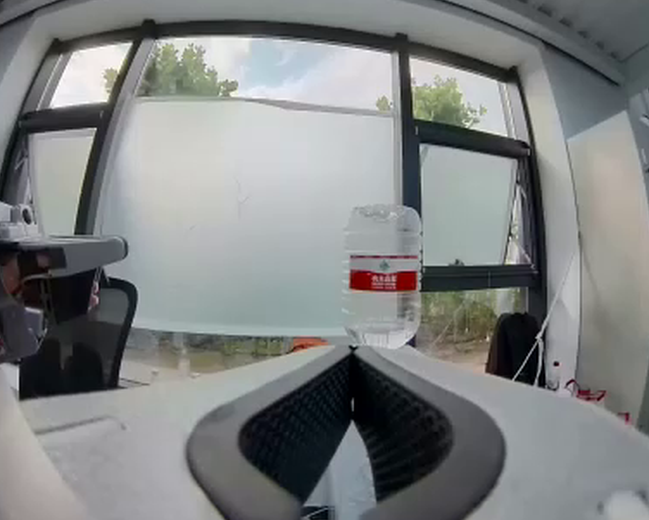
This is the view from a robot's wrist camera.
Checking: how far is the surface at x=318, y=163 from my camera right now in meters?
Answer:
Roughly 1.29 metres.
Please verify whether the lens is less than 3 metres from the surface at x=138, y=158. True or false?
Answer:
True.
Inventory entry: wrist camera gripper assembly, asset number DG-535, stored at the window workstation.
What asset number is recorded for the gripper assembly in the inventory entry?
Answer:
The recorded asset number is DG-535.
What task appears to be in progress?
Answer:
Possibly reaching for a bottle
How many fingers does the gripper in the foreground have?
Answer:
The gripper has two fingers.
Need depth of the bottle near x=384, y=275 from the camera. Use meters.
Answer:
Roughly 0.70 metres.
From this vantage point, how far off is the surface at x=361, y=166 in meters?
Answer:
Roughly 1.30 metres.
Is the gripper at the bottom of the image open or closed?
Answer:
Closed at the tips
